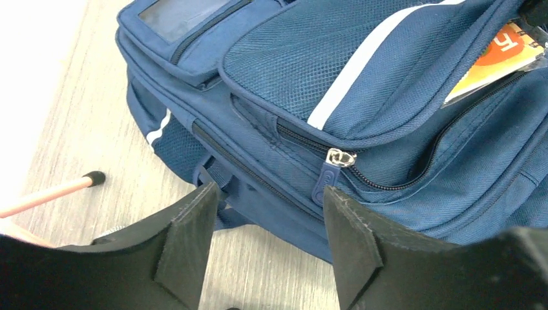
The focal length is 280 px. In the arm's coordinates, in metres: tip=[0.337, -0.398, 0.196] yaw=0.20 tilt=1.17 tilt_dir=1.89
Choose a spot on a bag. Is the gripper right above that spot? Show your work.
Bag: at (276, 85)
Spot straight below the gripper: (285, 199)
Gap right in the picture ≈ 0.005 m (measured in the arm's xy plane; from this camera angle, the point appears left of the landing spot)
Gap up in the picture ≈ 0.063 m
Picture right, in the arm's axes = (cos(yaw), sin(yaw)) = (cos(0.20), sin(0.20)) = (0.980, 0.199)
Picture up, in the arm's axes = (-sin(yaw), cos(yaw)) = (-0.199, 0.980)
Move = gap right × picture right + gap up × picture up = 0.005 × (0.980, 0.199) + 0.063 × (-0.199, 0.980) = (-0.008, 0.063) m
Target = tip + move = (0.337, -0.398) + (-0.008, 0.063) = (0.329, -0.335) m
Distance to move = √((-0.008)² + 0.063²) = 0.064 m
Lined up (within 0.02 m)? 0.064 ≥ 0.02, so no
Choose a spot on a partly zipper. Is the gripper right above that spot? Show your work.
Partly zipper: at (183, 44)
Spot straight below the gripper: (285, 199)
Gap right in the picture ≈ -0.086 m
Gap up in the picture ≈ 0.135 m
Picture right, in the arm's axes = (cos(yaw), sin(yaw)) = (cos(0.20), sin(0.20)) = (0.980, 0.199)
Picture up, in the arm's axes = (-sin(yaw), cos(yaw)) = (-0.199, 0.980)
Move = gap right × picture right + gap up × picture up = -0.086 × (0.980, 0.199) + 0.135 × (-0.199, 0.980) = (-0.111, 0.115) m
Target = tip + move = (0.337, -0.398) + (-0.111, 0.115) = (0.226, -0.283) m
Distance to move = √((-0.111)² + 0.115²) = 0.160 m
Lined up (within 0.02 m)? 0.160 ≥ 0.02, so no
